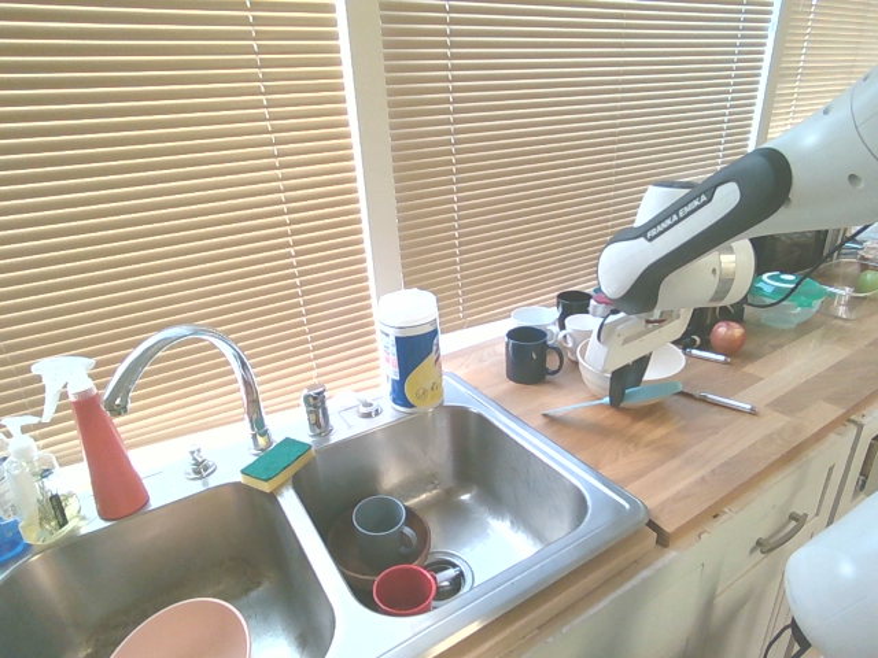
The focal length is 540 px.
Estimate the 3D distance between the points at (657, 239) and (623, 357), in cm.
25.0
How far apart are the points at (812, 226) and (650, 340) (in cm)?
34.6
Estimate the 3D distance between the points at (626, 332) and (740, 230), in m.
0.28
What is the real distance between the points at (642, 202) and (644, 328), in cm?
18.0
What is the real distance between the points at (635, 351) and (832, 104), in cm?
41.0
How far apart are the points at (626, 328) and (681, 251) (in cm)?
21.9
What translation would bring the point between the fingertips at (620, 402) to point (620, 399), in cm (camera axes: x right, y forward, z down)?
-0.9, -2.6, -0.8
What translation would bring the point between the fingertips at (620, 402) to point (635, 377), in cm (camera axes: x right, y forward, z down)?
1.5, -2.6, -4.2
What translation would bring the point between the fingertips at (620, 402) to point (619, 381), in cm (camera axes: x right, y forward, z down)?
-1.6, -4.1, -3.7
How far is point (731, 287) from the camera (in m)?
0.62
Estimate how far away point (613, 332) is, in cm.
72.6
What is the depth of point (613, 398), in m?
0.85
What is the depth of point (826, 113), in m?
0.43
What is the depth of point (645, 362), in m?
0.83
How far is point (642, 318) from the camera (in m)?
0.75
